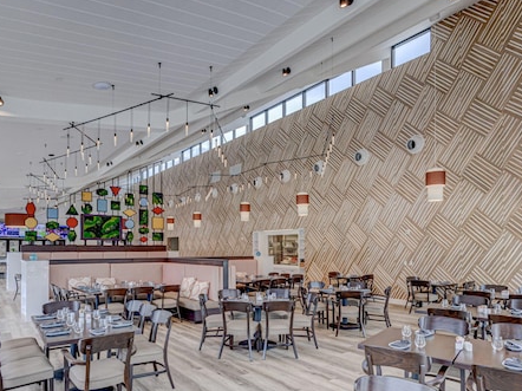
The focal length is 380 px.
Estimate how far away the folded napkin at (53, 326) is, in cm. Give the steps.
Opposite edges: (39, 326), (64, 324)
True size ~ 28.3 cm
Size in the image = sqrt((64 - 39)**2 + (326 - 324)**2) = 25 px
Depth = focal length * true size / size in the image = 380 * 28.3 / 25 = 430.2 cm
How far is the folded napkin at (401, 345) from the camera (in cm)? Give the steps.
Opposite edges: (388, 343), (411, 346)
True size ~ 19.2 cm
Size in the image = sqrt((411 - 388)**2 + (346 - 343)**2) = 23 px
Depth = focal length * true size / size in the image = 380 * 19.2 / 23 = 317.2 cm
